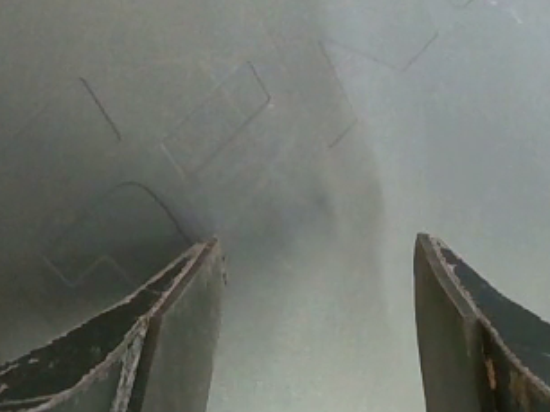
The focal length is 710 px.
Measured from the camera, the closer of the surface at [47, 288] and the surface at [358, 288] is the surface at [47, 288].
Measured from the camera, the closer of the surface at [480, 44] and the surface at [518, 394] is the surface at [518, 394].
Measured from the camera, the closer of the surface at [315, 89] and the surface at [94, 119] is the surface at [94, 119].
